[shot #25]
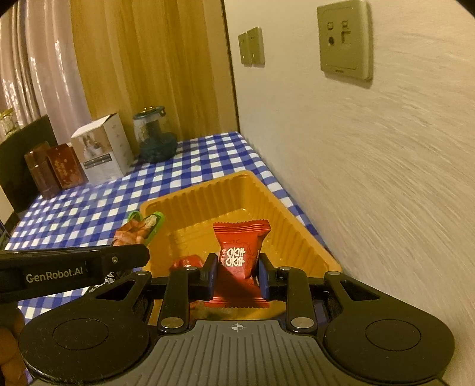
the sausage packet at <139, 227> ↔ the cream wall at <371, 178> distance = 231 millimetres
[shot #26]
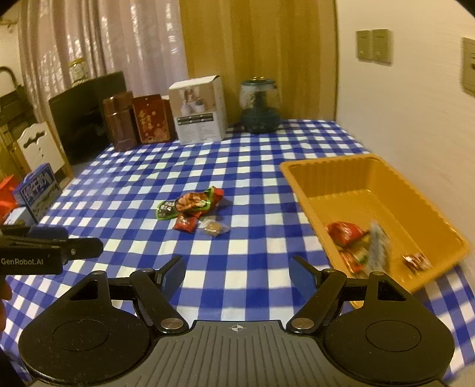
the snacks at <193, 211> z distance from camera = 367 millimetres
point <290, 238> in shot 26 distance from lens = 315 millimetres
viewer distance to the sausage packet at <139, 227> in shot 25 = 183 millimetres
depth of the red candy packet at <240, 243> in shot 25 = 137 millimetres
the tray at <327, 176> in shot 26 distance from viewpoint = 369 millimetres
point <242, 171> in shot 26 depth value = 482 millimetres
